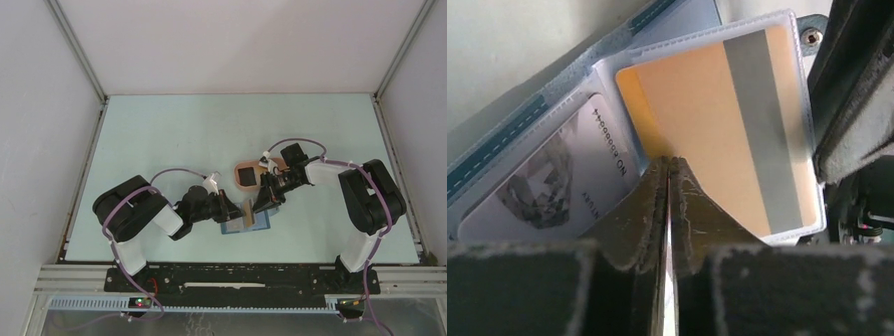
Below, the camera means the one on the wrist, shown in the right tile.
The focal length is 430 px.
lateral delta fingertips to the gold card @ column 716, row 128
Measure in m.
right 0.015
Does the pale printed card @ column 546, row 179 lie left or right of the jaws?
left
